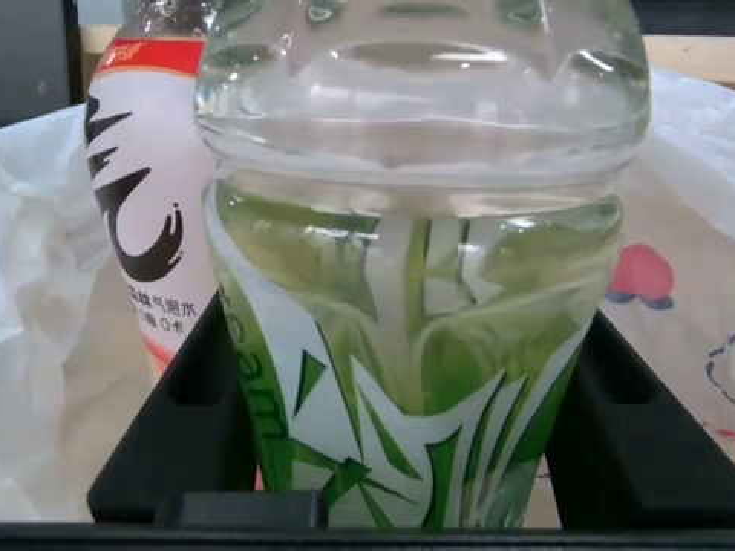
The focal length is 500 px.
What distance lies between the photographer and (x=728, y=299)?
0.19 metres

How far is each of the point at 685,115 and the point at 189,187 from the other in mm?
152

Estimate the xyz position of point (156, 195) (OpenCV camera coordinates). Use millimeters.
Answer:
(-51, -19, 120)

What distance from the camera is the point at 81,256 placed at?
195 millimetres

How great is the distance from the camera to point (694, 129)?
0.16 m

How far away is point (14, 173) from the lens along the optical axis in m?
0.18

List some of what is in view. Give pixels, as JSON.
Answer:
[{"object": "bottle", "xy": [415, 230]}]

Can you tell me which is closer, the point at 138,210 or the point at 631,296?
the point at 138,210

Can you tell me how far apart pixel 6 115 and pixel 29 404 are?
12.04 inches

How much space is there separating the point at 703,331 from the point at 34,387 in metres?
0.24

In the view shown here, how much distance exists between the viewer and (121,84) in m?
0.12

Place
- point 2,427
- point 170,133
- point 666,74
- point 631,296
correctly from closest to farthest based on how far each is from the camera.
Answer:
point 170,133 → point 2,427 → point 666,74 → point 631,296

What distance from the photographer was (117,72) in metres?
0.12

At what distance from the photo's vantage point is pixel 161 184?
0.12 meters

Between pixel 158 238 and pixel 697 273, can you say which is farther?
pixel 697 273

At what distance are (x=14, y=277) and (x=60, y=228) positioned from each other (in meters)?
0.03

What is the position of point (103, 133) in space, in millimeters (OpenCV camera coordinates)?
(-64, -34, 120)

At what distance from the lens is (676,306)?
0.20 meters
